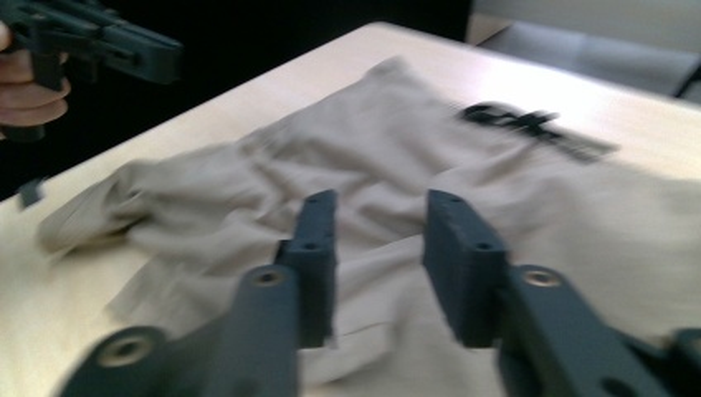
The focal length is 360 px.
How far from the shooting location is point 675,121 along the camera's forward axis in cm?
32.7

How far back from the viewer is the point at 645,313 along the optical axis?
213 mm

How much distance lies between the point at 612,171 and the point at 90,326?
1.399 feet

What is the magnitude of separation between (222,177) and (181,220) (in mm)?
50

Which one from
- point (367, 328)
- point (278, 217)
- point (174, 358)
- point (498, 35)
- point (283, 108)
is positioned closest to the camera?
point (174, 358)

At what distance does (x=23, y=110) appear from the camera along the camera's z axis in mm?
251

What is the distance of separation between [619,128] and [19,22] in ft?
1.48

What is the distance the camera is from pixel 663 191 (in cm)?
27.5

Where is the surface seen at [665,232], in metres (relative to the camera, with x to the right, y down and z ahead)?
(0.222, 0.024, 0.251)

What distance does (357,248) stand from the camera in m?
0.27

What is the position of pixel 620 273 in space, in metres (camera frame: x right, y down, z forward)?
(0.176, 0.049, 0.231)

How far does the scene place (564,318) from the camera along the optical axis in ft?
0.19

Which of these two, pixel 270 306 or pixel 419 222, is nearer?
pixel 270 306

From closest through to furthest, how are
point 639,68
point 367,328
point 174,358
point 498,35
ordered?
point 174,358 → point 367,328 → point 639,68 → point 498,35

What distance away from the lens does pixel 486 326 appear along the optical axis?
0.251 feet

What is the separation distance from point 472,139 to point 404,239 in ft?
0.41

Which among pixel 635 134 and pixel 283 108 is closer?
pixel 635 134

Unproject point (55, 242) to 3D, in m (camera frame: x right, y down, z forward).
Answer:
(-0.255, 0.038, 0.309)

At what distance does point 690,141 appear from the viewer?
308mm

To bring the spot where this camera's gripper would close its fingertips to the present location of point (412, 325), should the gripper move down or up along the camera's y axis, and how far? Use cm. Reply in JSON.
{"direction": "down", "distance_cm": 7.2}

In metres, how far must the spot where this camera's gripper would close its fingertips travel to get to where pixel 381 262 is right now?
0.14

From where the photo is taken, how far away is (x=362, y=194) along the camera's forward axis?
0.31m

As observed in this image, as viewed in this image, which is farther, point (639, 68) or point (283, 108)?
point (639, 68)

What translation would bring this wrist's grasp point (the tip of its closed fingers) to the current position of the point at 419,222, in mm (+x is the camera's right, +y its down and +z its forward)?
(44, 12, 165)

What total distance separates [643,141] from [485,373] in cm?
26.3

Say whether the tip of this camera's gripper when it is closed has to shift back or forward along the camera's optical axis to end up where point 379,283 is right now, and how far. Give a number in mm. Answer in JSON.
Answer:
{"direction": "forward", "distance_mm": 131}

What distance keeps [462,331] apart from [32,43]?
0.842 ft
